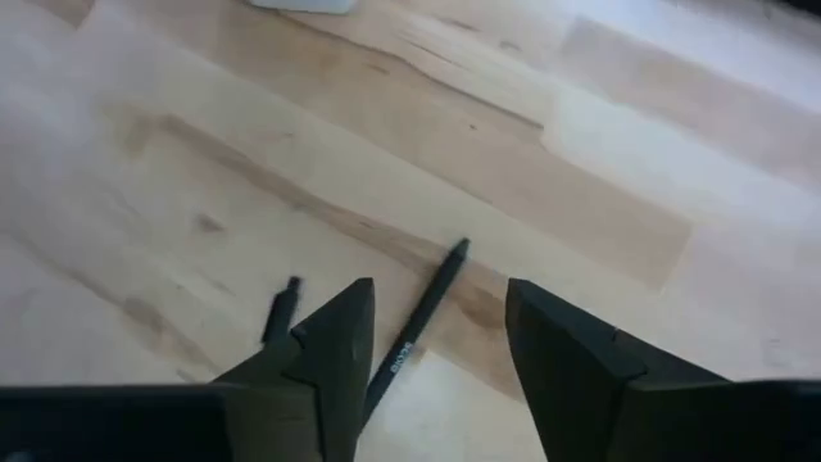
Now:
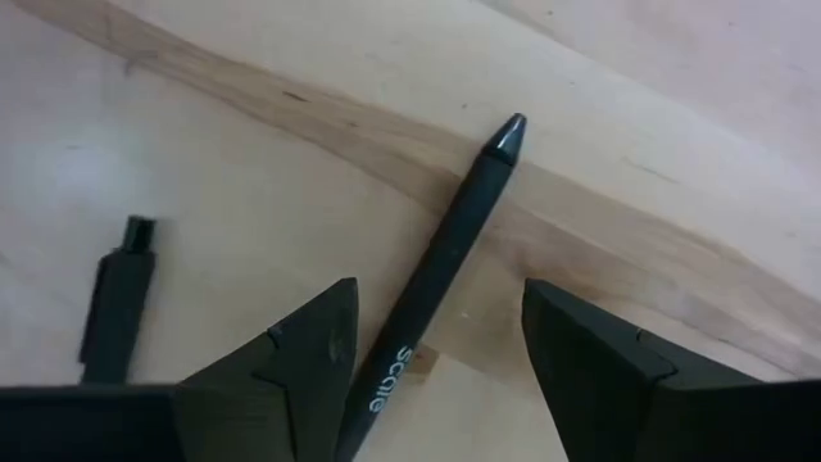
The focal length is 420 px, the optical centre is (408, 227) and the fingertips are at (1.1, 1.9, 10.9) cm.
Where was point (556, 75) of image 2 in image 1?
[484, 218]
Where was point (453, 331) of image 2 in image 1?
[433, 337]
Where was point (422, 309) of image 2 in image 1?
[418, 324]
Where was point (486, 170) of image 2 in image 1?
[451, 262]
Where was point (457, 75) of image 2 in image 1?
[438, 217]
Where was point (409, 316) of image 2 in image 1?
[412, 327]
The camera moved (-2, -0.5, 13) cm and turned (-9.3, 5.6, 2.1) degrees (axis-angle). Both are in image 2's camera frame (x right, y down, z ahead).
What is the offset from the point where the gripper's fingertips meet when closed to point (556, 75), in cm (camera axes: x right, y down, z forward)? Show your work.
In image 1: (484, 218)
Lens distortion: small
Without the rotation = (484, 218) rotated by (9.3, -5.6, -2.1) degrees = (441, 147)
Parallax in x = 441 − 556 = -115 px
Pixels from centre = 441 − 408 = 33 px
Depth = (focal length × move right − pixels from centre × move ahead) / parallax = (420 × (-2) − 33 × 13) / (-115) = (-840 − 429) / (-115) = -1269 / (-115) = 11.0 cm
Right of the camera = (x − centre x) × depth / focal length = (556 − 408) × 11.0 / 420 = 3.9 cm
Down from the camera = (y − centre y) × depth / focal length = (75 − 227) × 11.0 / 420 = -4.0 cm
From the fingertips = (right, down, depth) − fingertips = (3.9, -4.0, 11.0) − (1.1, 1.9, 10.9) = (2.8, -5.9, 0.1) cm
Between the fingers? no
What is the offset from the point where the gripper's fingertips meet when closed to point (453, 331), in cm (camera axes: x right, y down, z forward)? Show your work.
In image 1: (433, 337)
Lens distortion: small
Without the rotation = (433, 337) rotated by (9.3, -5.6, -2.1) degrees = (394, 266)
Parallax in y = 266 − 331 = -65 px
Pixels from centre = 266 − 227 = 39 px
Depth = (focal length × move down − pixels from centre × move ahead) / parallax = (420 × (-0.5) − 39 × 13) / (-65) = (-210 − 507) / (-65) = -717 / (-65) = 11.0 cm
Right of the camera = (x − centre x) × depth / focal length = (453 − 408) × 11.0 / 420 = 1.2 cm
Down from the camera = (y − centre y) × depth / focal length = (331 − 227) × 11.0 / 420 = 2.7 cm
From the fingertips = (right, down, depth) − fingertips = (1.2, 2.7, 11.0) − (1.1, 1.9, 10.9) = (0.1, 0.8, 0.1) cm
Between the fingers? yes
